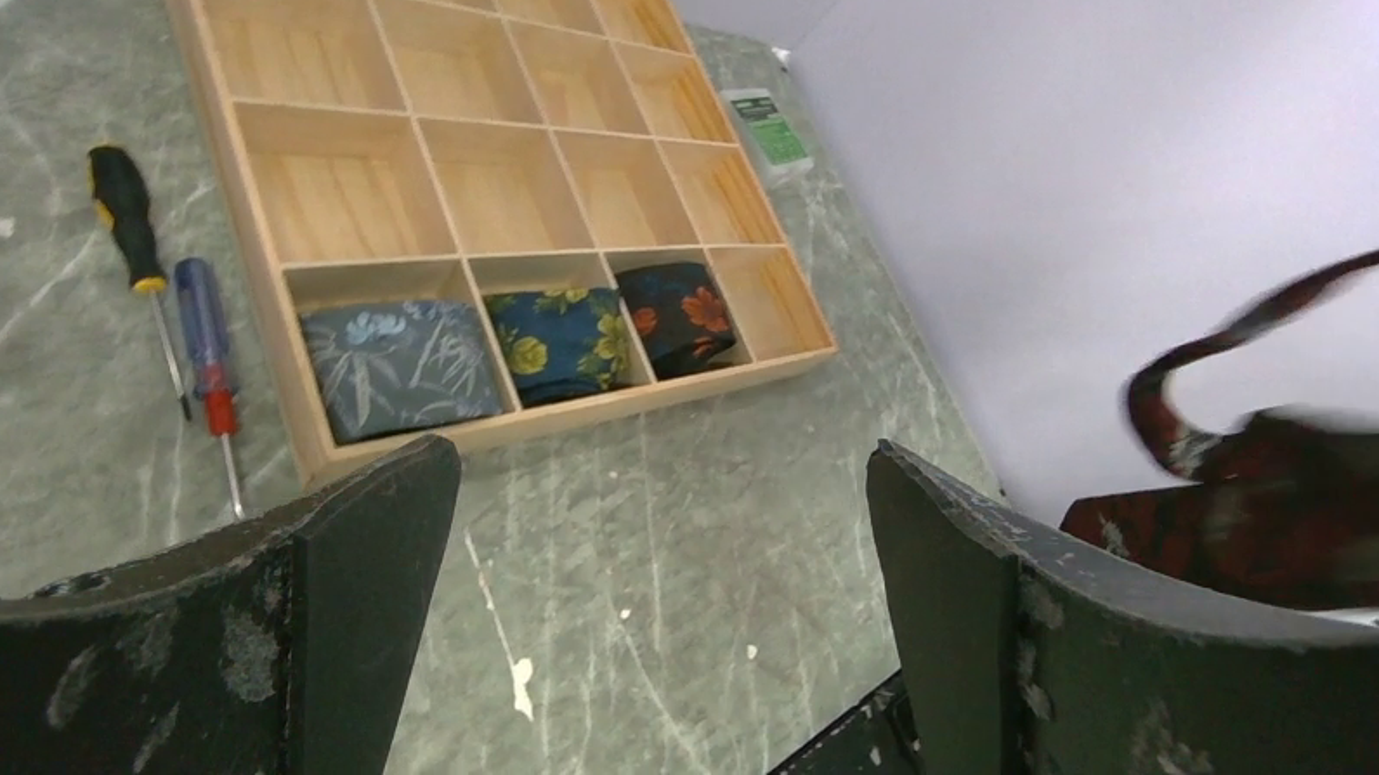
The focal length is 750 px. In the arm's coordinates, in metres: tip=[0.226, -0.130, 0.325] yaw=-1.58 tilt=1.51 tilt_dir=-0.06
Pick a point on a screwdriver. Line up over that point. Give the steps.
Screwdriver: pixel (120, 193)
Going straight down, the gripper lands at: (296, 696)
Gap right in the picture ~ -0.159 m
Gap up in the picture ~ 0.223 m
Picture right, in the arm's axes = (cos(yaw), sin(yaw)) = (cos(-1.58), sin(-1.58)) = (-0.009, -1.000)
Picture up, in the arm's axes = (-sin(yaw), cos(yaw)) = (1.000, -0.009)
Move = gap right * picture right + gap up * picture up = -0.159 * (-0.009, -1.000) + 0.223 * (1.000, -0.009) = (0.224, 0.157) m
New position = tip + move = (0.226, -0.130) + (0.224, 0.157) = (0.450, 0.027) m
Distance to move = sqrt(0.224**2 + 0.157**2) = 0.274 m
Lined up before moving (within 0.02 m)? 0.274 >= 0.02, so no
